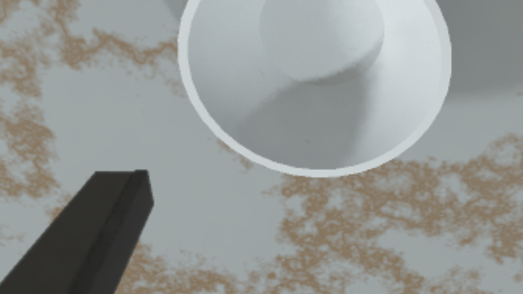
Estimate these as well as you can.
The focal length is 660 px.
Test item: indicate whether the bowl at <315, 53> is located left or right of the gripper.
Left
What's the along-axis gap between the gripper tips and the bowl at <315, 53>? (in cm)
11.0 centimeters
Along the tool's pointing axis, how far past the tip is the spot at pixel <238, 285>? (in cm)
11.1 centimeters
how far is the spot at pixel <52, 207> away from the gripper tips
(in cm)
20.1 centimeters
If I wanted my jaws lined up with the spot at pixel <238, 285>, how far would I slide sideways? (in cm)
5.6 centimeters to the left
